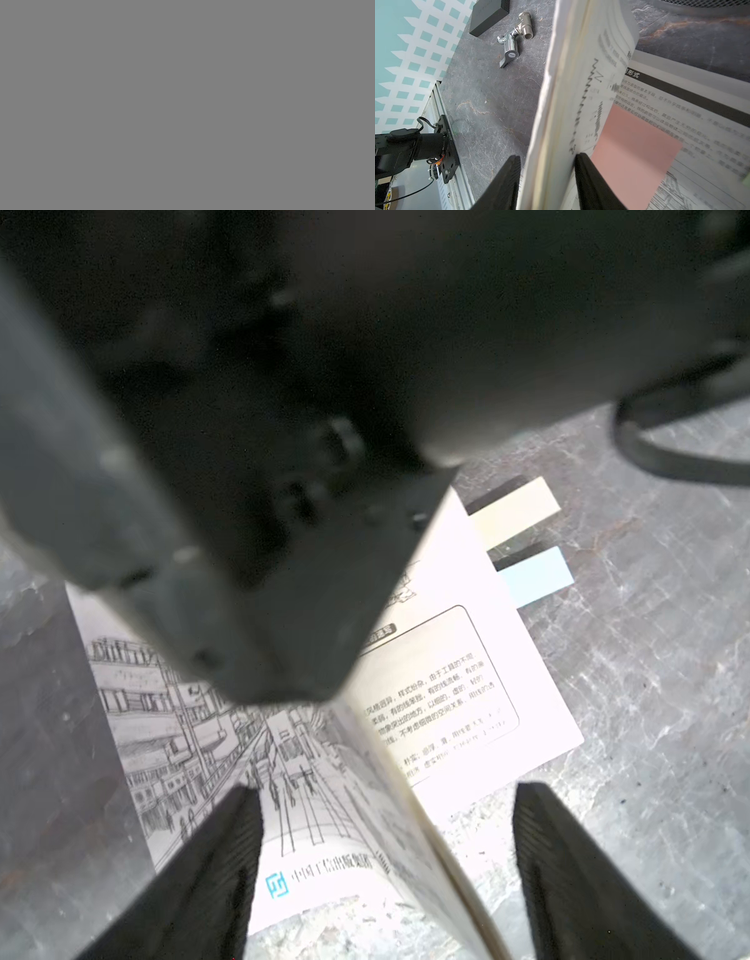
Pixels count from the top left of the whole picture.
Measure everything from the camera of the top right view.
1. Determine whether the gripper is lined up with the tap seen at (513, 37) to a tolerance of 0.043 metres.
no
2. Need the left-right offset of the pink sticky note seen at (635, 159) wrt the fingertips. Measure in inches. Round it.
4 inches to the right
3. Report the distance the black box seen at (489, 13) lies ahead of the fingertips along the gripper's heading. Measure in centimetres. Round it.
roughly 35 centimetres
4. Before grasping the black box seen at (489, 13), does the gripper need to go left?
yes
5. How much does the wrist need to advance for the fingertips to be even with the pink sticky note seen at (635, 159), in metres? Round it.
roughly 0.04 metres
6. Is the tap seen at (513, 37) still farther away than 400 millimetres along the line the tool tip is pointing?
no
